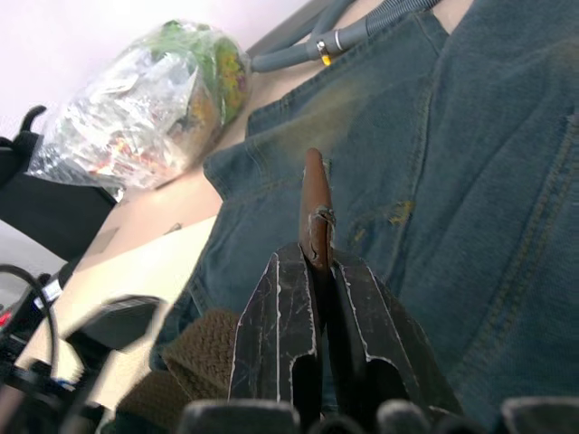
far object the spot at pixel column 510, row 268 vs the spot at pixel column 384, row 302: The spot at pixel column 510, row 268.
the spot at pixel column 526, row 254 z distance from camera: 16.1 cm.
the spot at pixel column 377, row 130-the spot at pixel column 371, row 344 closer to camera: The spot at pixel column 371, row 344.
